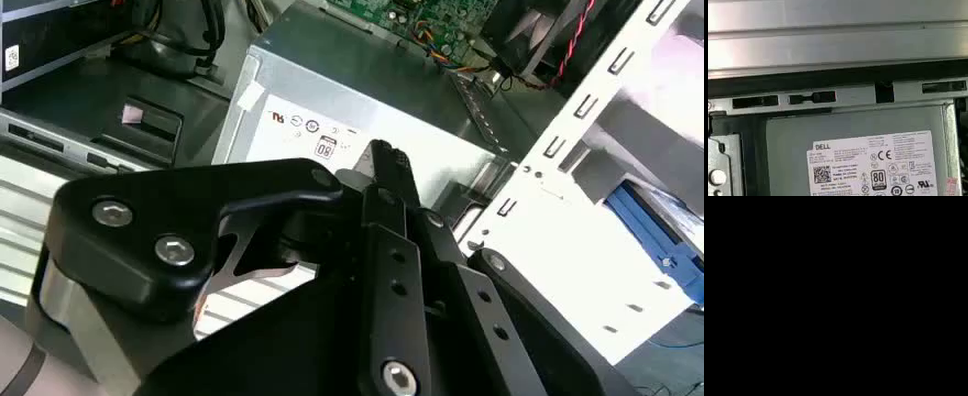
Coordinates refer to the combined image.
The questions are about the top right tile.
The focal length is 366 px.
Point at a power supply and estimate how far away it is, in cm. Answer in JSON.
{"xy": [860, 172], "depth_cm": 22.3}
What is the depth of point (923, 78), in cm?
21.5
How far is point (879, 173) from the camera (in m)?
0.223
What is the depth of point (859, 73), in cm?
21.4
